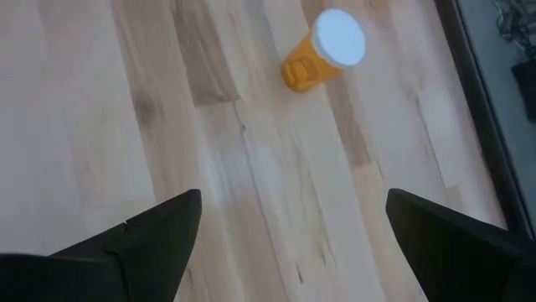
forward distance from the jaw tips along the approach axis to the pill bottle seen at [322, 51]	11 cm
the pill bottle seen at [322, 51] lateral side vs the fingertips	right
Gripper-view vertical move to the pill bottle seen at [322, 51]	up
